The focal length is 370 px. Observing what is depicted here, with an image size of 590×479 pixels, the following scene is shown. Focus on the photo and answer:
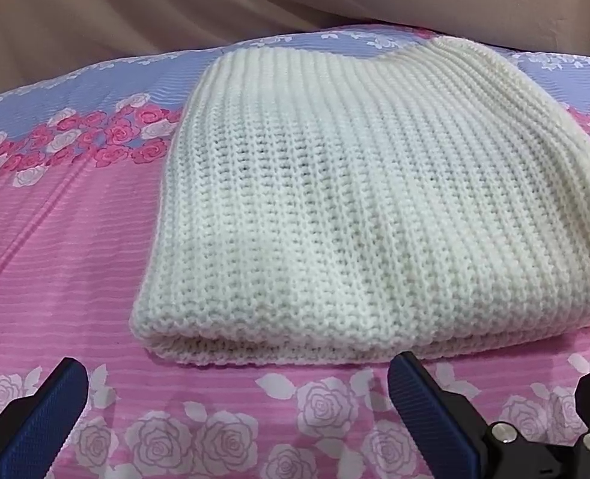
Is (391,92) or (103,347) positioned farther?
(391,92)

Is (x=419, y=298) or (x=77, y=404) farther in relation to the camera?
(x=419, y=298)

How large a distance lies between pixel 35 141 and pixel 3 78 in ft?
1.268

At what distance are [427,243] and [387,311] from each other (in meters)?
0.028

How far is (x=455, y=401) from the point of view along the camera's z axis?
8.4 centimetres

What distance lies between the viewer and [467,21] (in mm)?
477

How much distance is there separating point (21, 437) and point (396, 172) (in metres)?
0.152

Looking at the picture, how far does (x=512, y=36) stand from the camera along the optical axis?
1.563 feet

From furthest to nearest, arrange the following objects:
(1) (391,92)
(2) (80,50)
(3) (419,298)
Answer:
(2) (80,50)
(1) (391,92)
(3) (419,298)

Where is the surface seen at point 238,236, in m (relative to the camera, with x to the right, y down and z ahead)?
(-0.020, -0.001, 0.130)

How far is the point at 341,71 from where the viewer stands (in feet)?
0.677

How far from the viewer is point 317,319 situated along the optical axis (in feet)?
0.389

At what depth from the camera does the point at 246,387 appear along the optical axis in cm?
13.5

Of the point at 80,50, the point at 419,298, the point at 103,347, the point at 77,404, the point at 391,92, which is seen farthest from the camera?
the point at 80,50

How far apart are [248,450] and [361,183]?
0.109 meters

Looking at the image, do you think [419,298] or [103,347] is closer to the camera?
[419,298]

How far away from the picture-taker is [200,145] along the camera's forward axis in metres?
0.153

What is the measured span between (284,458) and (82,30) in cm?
66.9

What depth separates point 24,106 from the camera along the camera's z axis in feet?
1.223

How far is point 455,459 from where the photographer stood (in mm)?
69

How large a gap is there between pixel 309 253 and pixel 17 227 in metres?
0.216

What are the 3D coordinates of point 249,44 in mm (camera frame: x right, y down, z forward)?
(-49, -247, 420)

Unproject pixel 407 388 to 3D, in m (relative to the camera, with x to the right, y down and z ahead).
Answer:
(0.035, 0.044, 0.101)
